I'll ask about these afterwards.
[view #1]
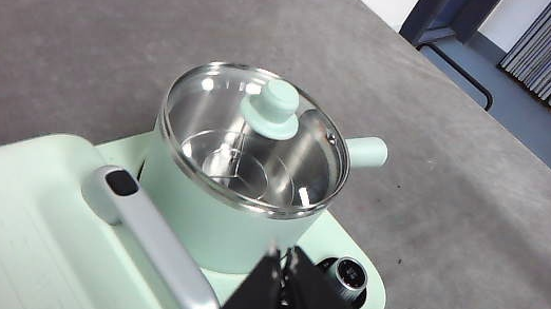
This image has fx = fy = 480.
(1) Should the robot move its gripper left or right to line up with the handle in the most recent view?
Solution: right
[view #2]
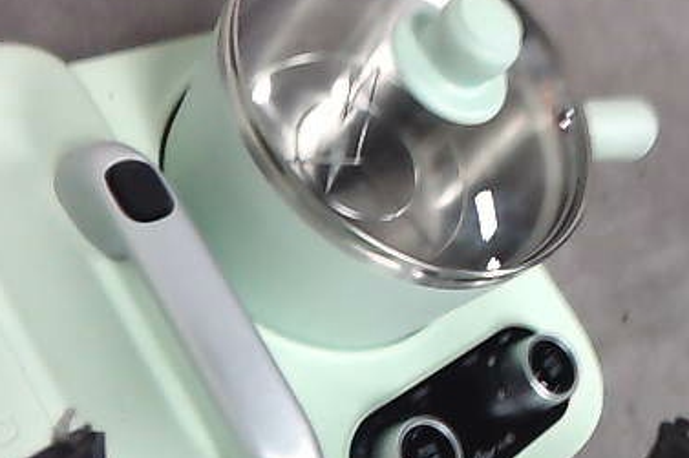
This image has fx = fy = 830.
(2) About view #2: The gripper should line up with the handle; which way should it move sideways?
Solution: left
